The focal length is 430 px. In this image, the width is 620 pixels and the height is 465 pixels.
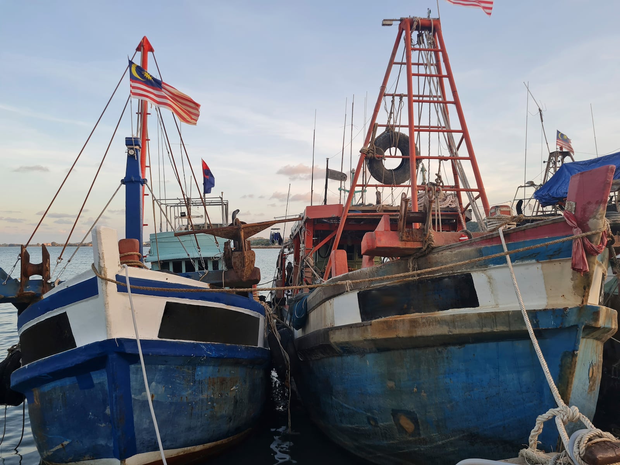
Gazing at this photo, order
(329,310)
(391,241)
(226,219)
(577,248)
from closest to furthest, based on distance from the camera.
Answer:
(577,248)
(391,241)
(329,310)
(226,219)

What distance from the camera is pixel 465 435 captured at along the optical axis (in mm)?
4766

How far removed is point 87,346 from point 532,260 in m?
5.03

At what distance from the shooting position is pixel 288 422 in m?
8.57

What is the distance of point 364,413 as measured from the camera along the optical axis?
5785 mm

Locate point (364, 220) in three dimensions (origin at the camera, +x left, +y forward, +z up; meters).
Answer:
(-1.46, 11.37, 0.31)

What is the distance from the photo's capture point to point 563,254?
4215 millimetres

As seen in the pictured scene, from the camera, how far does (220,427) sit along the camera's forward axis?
6.23 meters

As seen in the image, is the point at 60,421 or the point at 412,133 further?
the point at 412,133

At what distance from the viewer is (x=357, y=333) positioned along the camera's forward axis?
5535 mm

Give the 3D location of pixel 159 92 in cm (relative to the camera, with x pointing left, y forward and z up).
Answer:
(300, 851, 279)

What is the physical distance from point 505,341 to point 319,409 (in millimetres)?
3893

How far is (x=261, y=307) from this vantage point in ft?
25.0

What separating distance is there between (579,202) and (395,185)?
6.52 m

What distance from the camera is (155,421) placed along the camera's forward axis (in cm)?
447

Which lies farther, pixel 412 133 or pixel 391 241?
pixel 412 133

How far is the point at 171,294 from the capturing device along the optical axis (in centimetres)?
552

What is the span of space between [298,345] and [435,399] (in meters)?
3.78

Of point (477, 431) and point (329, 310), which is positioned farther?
point (329, 310)

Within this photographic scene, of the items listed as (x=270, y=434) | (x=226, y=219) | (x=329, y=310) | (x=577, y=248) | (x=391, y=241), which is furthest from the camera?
(x=226, y=219)

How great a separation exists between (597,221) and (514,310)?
1.15 meters

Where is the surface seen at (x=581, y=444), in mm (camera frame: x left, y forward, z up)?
(-1687, 2646, -1314)

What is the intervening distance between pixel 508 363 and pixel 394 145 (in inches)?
316
